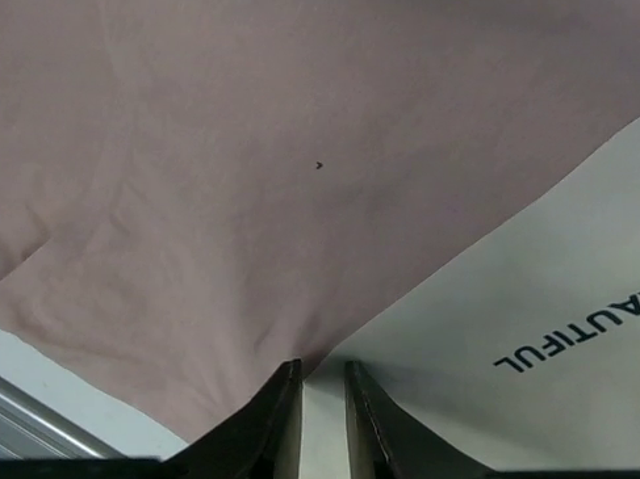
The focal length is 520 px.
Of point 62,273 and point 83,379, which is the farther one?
point 83,379

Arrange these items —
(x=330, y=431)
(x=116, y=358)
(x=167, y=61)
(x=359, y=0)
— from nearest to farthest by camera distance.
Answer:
(x=359, y=0) → (x=167, y=61) → (x=330, y=431) → (x=116, y=358)

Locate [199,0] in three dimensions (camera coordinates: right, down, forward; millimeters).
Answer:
(-26, -51, 113)

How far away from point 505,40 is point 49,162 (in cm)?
13.0

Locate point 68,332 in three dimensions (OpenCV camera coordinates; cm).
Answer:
(-8.7, 3.2, 17.8)

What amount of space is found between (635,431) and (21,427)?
25.8 centimetres

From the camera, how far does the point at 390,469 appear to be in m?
0.07

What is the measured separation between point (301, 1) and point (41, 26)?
71mm

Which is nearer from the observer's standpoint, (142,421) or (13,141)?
(13,141)

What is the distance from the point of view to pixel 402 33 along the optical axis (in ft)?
0.33

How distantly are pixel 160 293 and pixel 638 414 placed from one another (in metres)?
0.13

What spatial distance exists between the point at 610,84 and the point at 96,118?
12.1cm

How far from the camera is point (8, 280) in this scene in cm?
18.4

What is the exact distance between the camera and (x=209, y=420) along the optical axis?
17.4 cm

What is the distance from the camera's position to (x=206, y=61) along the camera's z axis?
0.12 metres

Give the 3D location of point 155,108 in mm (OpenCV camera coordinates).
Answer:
(-40, -32, 129)

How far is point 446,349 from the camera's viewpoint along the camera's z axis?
0.13 meters

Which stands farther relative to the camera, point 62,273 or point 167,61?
point 62,273

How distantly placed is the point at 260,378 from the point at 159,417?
2.31 inches

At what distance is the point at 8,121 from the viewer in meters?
0.15

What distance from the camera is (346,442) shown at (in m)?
0.15

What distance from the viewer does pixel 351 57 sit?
0.350 ft

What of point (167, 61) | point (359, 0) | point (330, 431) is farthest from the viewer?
point (330, 431)
